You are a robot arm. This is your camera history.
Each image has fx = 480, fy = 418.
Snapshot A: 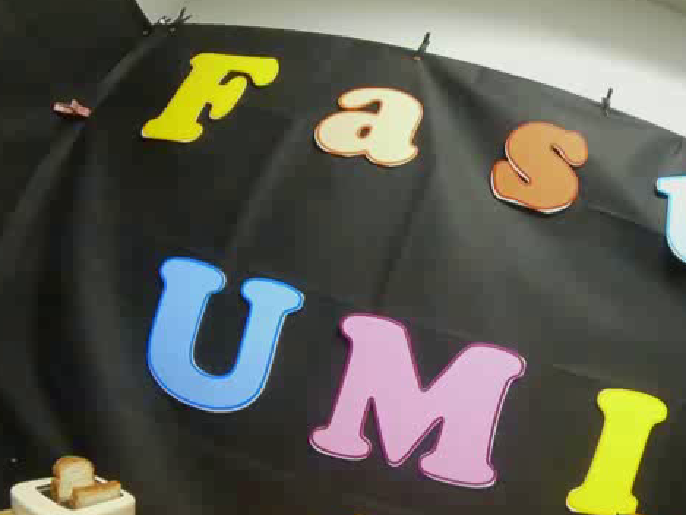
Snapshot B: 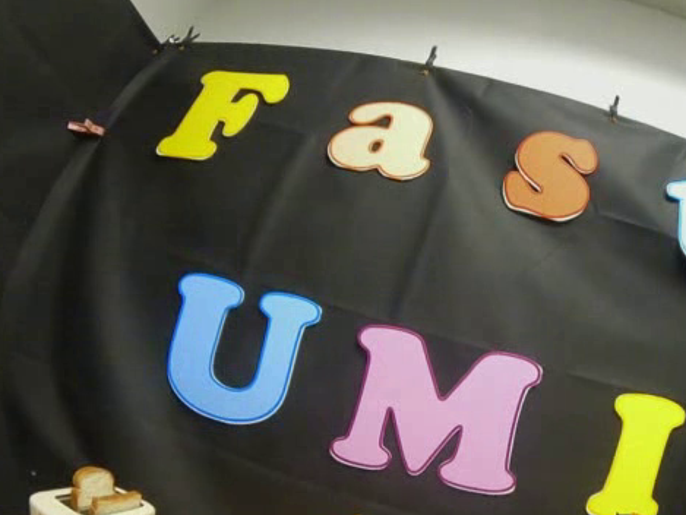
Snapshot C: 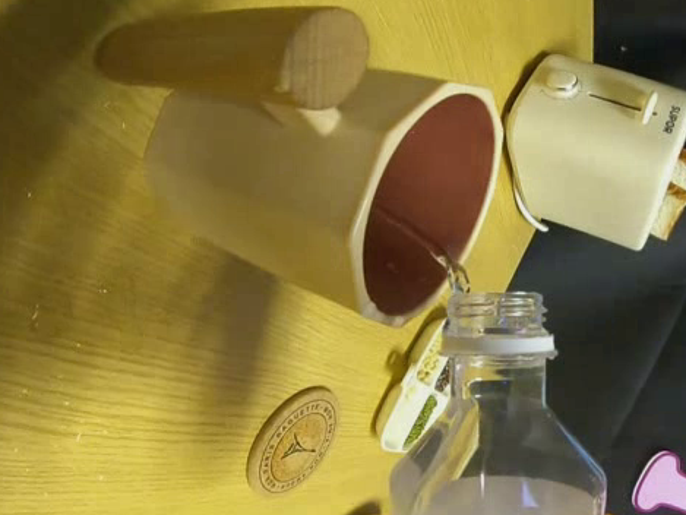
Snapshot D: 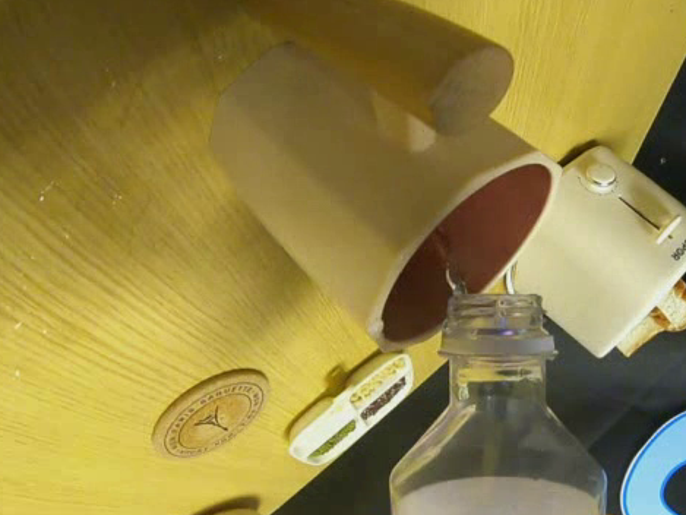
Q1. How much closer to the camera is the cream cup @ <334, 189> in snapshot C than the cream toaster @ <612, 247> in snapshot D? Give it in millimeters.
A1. 269 millimeters

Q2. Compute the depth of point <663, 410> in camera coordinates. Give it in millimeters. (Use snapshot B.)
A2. 712 millimeters

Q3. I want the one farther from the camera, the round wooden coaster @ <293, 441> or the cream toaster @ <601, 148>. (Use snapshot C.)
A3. the cream toaster

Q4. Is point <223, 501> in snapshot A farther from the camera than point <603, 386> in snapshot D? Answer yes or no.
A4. yes

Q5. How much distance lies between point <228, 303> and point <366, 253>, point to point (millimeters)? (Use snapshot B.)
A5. 305 millimeters

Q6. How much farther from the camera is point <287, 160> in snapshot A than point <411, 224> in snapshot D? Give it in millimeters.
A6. 946 millimeters

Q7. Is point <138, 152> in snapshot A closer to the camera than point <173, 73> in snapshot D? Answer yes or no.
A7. no

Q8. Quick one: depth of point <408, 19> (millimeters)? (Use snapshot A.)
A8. 1479 millimeters

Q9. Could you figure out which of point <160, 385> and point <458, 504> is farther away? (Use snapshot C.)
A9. point <160, 385>

